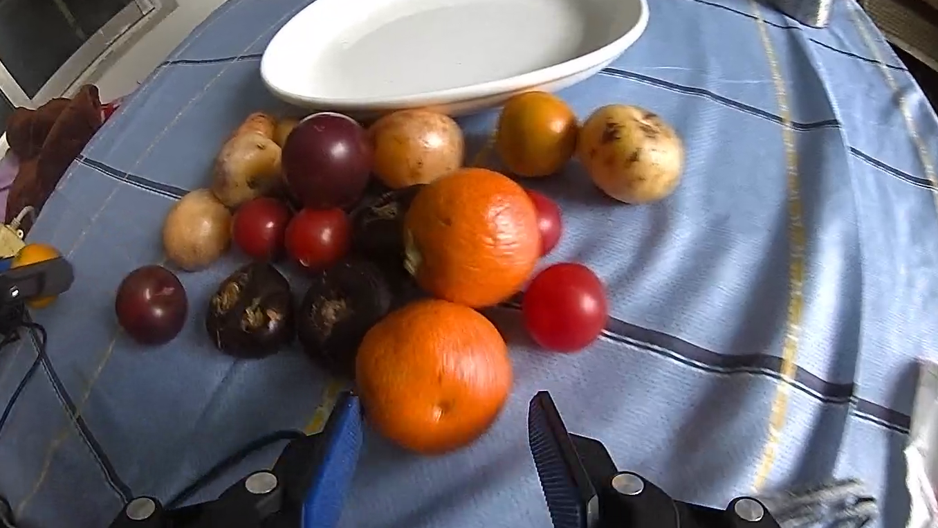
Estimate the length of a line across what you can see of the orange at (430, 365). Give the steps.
Real span ~ 4.3 cm
Opposite edges: (410, 303), (458, 448)
Apparent span = sqrt((458 - 410)**2 + (448 - 303)**2) = 153 px
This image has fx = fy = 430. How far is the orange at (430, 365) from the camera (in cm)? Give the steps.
Distance = focal length * real span / apparent span = 430 * 4.3 / 153 = 12.1 cm
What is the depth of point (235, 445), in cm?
15.3
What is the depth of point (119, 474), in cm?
15.4
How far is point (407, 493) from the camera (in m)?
0.133
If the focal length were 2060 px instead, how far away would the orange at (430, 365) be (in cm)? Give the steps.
Distance = focal length * real span / apparent span = 2060 * 4.3 / 153 = 57.9 cm
